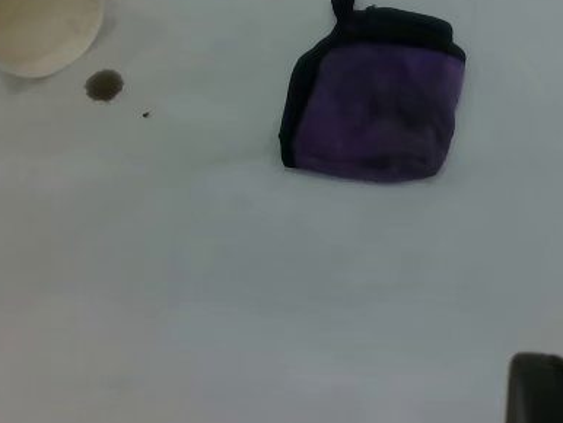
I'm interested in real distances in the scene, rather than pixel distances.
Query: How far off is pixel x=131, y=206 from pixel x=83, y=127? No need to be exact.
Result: 0.07 meters
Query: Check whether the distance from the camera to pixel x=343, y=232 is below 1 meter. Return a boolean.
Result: True
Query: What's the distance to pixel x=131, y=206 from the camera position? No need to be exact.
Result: 0.55 meters
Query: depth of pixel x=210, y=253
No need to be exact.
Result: 0.53 meters
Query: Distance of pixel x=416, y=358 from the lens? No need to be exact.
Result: 0.48 meters
